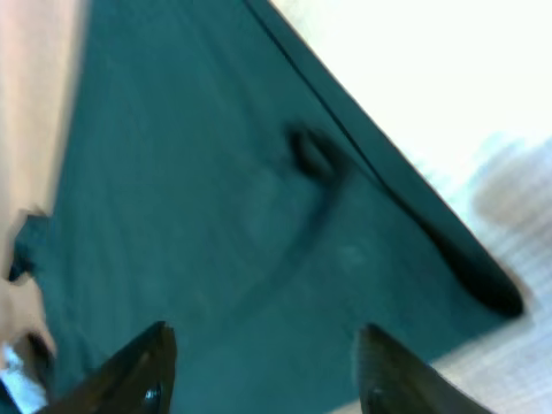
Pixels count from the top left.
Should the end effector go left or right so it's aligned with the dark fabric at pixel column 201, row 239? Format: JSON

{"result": "left"}

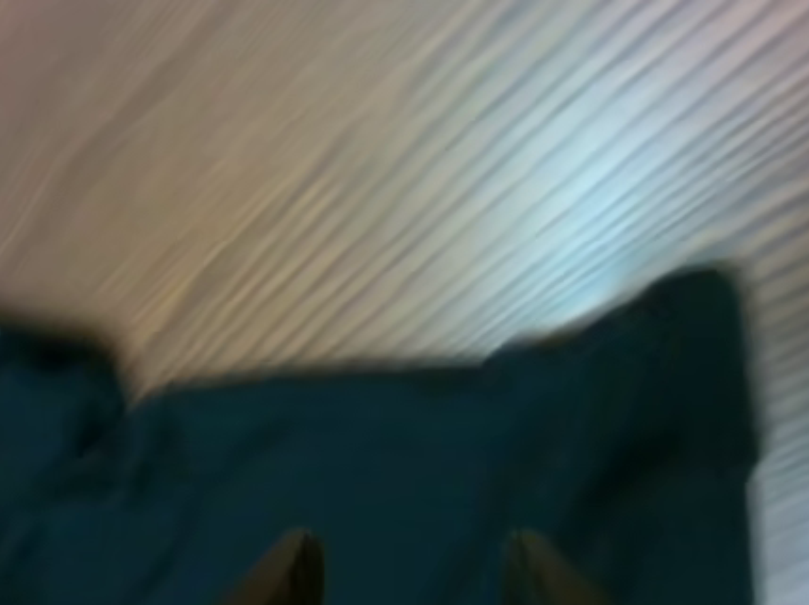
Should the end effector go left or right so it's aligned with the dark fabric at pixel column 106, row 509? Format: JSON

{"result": "left"}

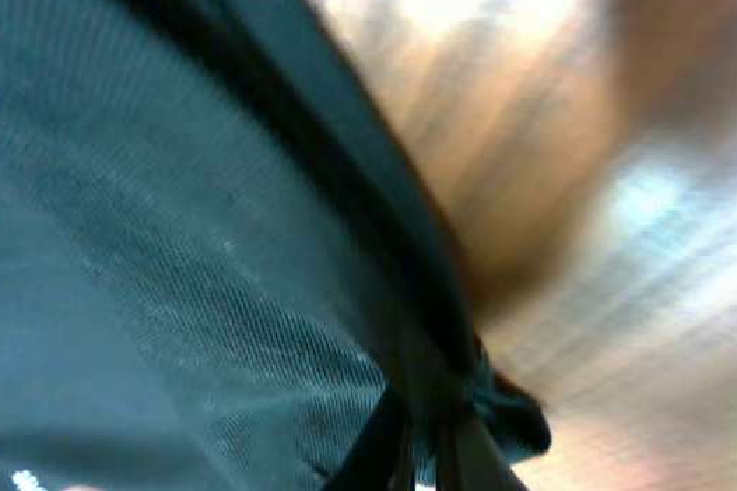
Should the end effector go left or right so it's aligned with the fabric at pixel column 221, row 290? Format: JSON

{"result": "left"}

